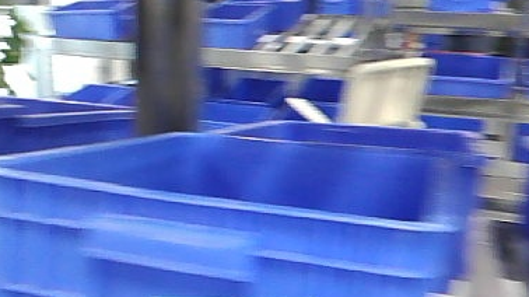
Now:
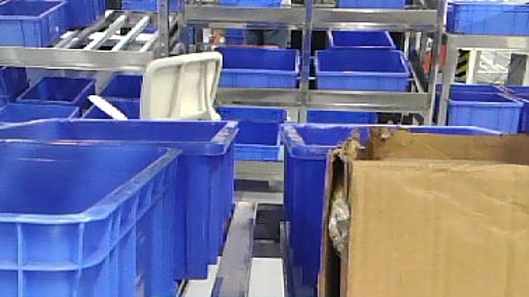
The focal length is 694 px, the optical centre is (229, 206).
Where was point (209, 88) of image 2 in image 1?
[413, 96]
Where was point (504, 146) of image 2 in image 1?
out of view
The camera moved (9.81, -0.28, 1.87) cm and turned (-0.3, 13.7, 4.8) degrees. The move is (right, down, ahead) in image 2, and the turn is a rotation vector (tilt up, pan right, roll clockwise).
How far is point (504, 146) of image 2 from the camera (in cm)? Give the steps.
Same point in image 1: out of view, so can't triangulate
Depth ~ 75.0 cm
